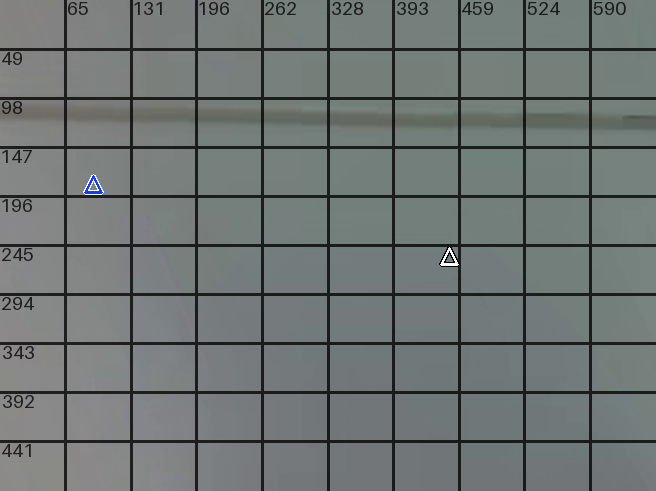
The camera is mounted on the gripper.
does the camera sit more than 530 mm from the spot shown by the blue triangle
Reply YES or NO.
NO.
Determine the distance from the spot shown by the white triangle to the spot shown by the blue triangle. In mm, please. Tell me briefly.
75 mm
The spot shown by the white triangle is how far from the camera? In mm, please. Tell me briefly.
Depth: 301 mm.
